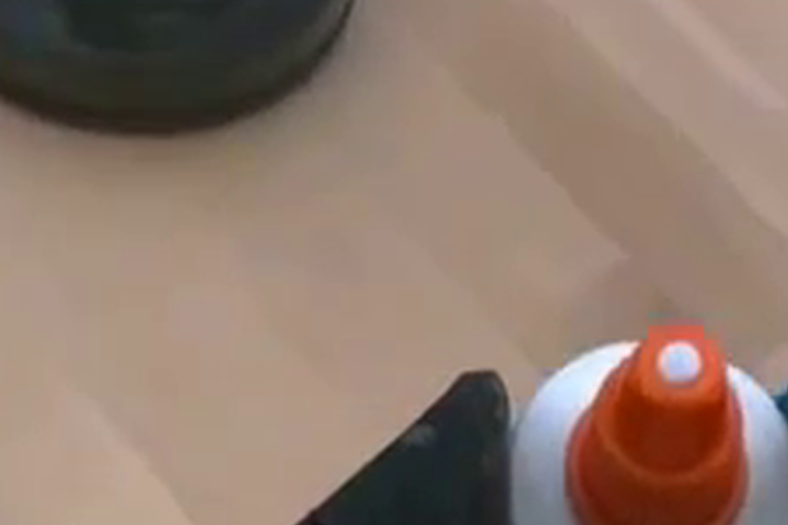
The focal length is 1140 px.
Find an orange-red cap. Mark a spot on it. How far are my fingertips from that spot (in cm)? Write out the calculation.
Where the fingertips would meet: pixel (669, 434), depth ≈ 10.9 cm
Orange-red cap: pixel (660, 467), depth ≈ 9.6 cm
Forward = object depth - fingertip depth = 9.6 - 10.9 = -1.3 cm
Right of the fingertips ≈ -0.2 cm
Down from the fingertips ≈ 0.1 cm
Total distance = √(forward² + right² + down²) = √((-1.3)² + (-0.2)² + 0.1²) = 1.3 cm
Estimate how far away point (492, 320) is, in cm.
31.0
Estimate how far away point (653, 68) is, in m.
0.372
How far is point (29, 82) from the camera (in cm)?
29.1
